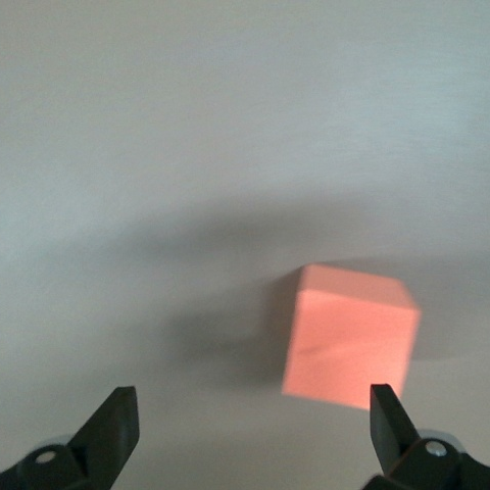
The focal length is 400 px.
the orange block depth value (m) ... 0.20
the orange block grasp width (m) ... 0.06
